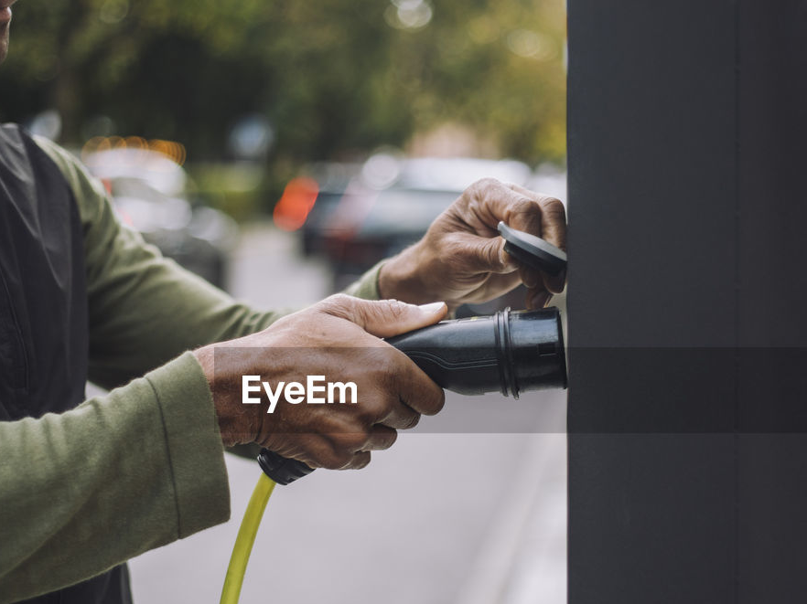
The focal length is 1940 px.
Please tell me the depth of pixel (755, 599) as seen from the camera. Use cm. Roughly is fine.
110
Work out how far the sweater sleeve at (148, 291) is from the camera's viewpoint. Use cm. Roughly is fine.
167
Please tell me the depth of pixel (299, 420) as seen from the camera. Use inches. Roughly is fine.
48
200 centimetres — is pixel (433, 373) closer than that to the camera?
yes
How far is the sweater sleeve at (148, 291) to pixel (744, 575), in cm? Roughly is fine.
73
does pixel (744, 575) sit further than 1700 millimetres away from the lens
no
